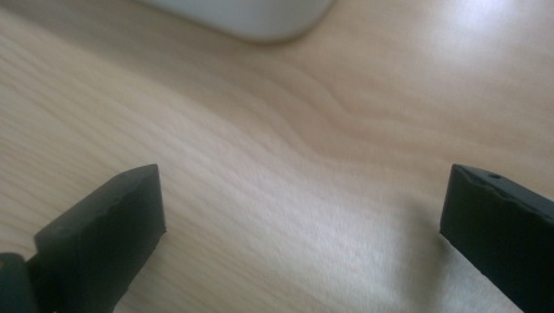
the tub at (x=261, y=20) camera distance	15.3 cm
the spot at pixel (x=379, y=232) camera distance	9.9 cm
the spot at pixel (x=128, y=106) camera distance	12.6 cm
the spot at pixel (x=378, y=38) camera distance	14.6 cm
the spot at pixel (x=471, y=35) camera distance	14.6 cm
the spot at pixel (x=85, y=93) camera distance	12.9 cm
